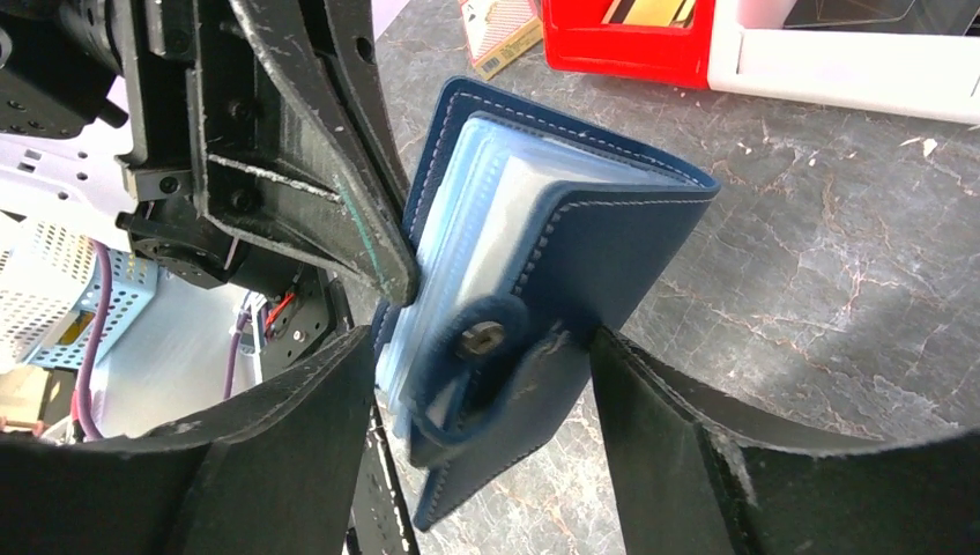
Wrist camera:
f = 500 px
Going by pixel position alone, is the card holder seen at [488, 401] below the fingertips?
Yes.

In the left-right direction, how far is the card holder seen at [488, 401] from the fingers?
Right 0.2 centimeters.

